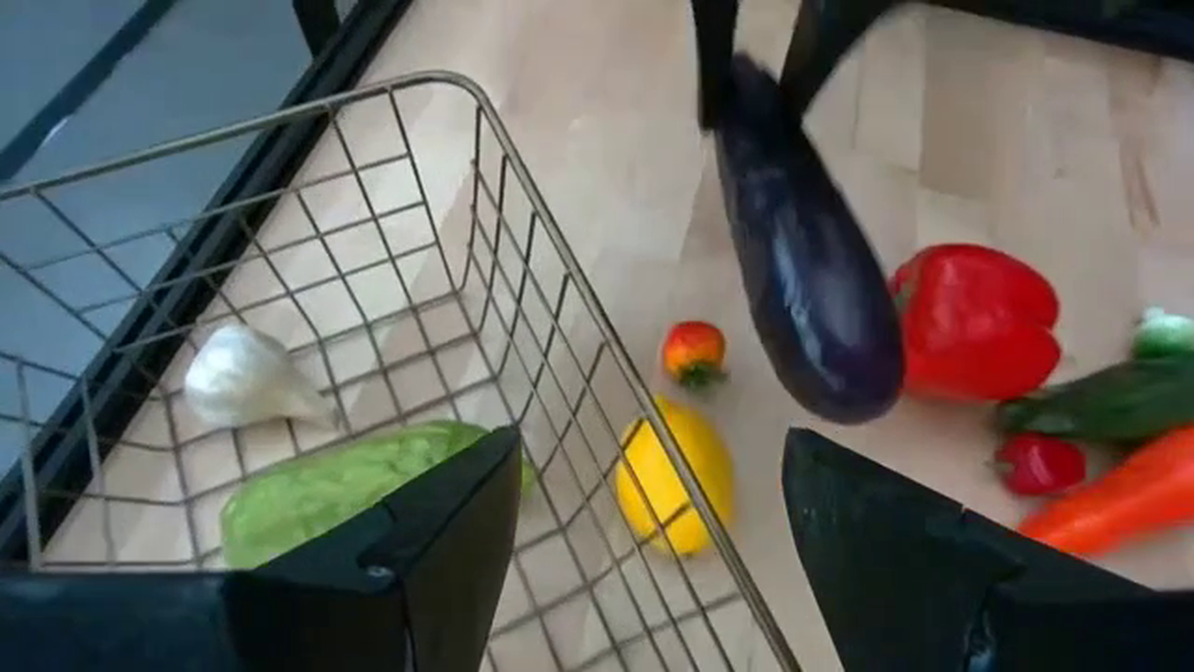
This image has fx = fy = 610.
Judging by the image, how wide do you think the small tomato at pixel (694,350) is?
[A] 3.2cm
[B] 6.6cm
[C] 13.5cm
A
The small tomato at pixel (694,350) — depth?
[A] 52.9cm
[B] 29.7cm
B
